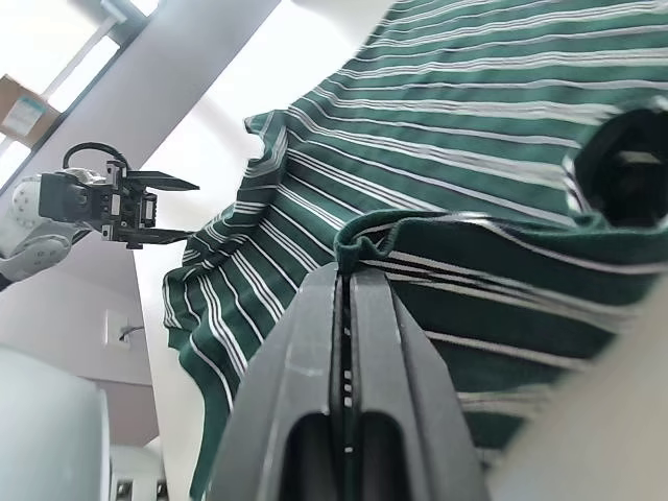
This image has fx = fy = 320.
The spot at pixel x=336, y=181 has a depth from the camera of 267 mm.
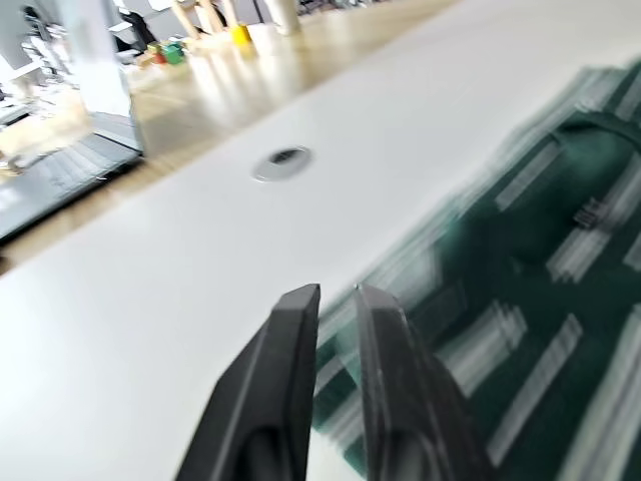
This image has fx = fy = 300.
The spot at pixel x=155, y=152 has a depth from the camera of 400 mm.
